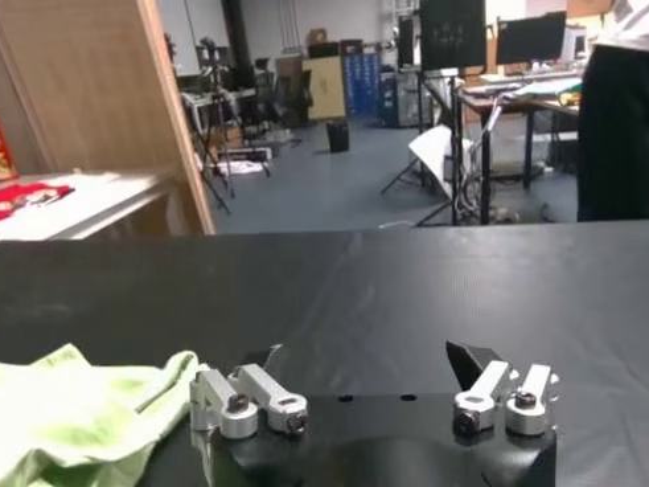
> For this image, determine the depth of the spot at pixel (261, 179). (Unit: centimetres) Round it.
Roughly 454 centimetres from the viewpoint.
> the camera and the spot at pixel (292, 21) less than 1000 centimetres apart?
Yes
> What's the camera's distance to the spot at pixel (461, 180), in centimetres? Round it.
Its depth is about 247 centimetres.
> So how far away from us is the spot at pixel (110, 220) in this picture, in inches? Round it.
Approximately 41 inches.
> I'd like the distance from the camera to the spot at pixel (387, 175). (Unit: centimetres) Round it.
The camera is 410 centimetres from the spot at pixel (387, 175).
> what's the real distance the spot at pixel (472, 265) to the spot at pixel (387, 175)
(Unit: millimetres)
My estimate is 3702 millimetres.
